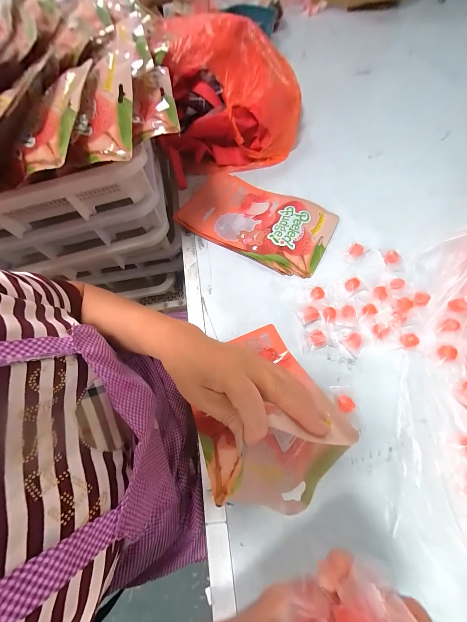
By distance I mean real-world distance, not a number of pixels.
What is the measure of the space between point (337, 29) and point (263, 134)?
42.0 cm

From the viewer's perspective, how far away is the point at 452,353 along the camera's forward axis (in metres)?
0.305

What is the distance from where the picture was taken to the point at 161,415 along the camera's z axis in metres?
0.304

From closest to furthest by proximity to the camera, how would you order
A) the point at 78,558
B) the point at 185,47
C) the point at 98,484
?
the point at 78,558, the point at 98,484, the point at 185,47

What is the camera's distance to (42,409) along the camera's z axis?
0.177m

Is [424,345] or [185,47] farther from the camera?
[185,47]

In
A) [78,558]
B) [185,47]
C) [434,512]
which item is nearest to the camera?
[78,558]

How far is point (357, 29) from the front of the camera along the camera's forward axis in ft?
1.837

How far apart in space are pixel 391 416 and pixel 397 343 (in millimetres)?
99

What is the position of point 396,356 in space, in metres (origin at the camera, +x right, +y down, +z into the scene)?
(0.228, 0.064, 0.317)

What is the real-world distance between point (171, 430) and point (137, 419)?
110mm

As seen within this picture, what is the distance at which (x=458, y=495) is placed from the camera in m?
0.252

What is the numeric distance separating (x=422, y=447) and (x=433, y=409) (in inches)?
2.01

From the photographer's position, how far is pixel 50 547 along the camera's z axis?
5.58 inches

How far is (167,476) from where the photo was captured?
0.260m

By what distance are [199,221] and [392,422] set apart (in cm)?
43.3

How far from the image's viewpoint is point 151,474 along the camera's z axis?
0.790ft

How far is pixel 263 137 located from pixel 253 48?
0.149 m

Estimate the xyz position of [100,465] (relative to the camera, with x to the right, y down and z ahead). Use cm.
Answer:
(-10.9, 12.8, 18.7)

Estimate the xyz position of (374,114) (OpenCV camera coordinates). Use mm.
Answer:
(360, -503, 579)

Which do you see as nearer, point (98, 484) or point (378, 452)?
point (98, 484)

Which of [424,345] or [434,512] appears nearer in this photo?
[434,512]

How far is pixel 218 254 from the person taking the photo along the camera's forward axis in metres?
0.419
